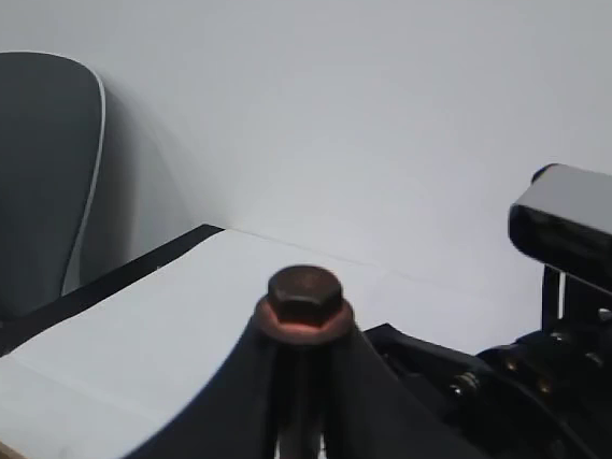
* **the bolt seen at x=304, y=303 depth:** 0.10 m.
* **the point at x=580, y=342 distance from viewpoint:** 0.18 m.
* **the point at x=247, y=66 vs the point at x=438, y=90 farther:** The point at x=247, y=66.
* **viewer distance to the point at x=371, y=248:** 0.75 m.
